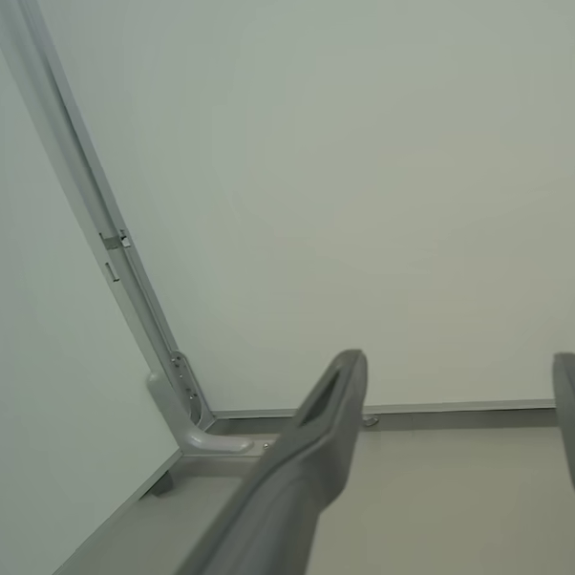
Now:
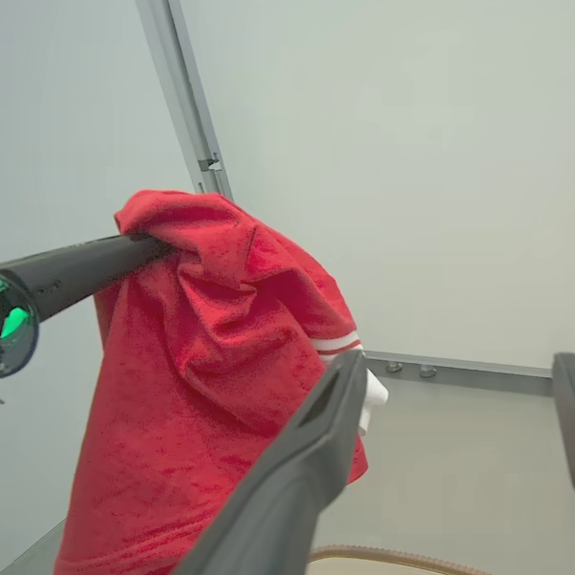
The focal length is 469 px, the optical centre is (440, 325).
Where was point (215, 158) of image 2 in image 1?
[122, 234]
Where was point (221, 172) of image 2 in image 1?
[131, 249]
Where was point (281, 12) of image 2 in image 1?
[175, 88]
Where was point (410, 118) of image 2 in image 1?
[316, 178]
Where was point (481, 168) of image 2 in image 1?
[391, 218]
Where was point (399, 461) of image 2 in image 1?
[348, 518]
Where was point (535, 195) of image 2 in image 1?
[446, 238]
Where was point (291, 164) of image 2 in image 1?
[204, 232]
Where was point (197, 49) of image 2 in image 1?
[94, 129]
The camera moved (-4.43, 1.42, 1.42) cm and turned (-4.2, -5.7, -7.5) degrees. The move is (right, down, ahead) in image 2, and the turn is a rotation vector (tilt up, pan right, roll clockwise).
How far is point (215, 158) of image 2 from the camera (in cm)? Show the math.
Same point in image 1: (122, 234)
Lens distortion: small
Without the rotation = (122, 234) rotated by (4.2, 5.7, 7.5) degrees = (196, 168)
Shift in x = 196 − 215 = -19 px
Pixels from centre = 196 − 440 = -244 px
Depth = (focal length × move right − pixels from centre × move ahead) / shift = (469 × (-4.43) − (-244) × 1.42) / (-19) = (-2077.67 − (-346.48)) / (-19) = -1731.19 / (-19) = 91.1 cm
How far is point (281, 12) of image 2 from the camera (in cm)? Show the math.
Same point in image 1: (175, 88)
Lens distortion: too large to triangulate
Depth by eye ≈ 76.1 cm
